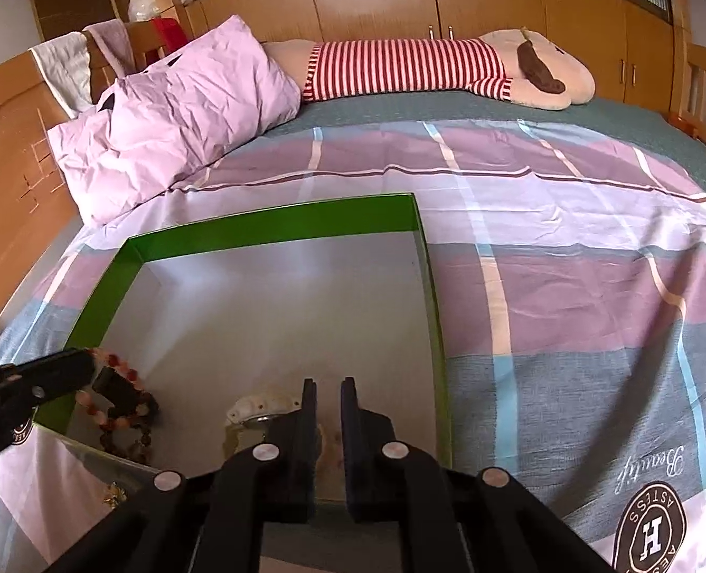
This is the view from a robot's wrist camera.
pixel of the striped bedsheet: (574, 290)
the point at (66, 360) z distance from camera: 109 mm
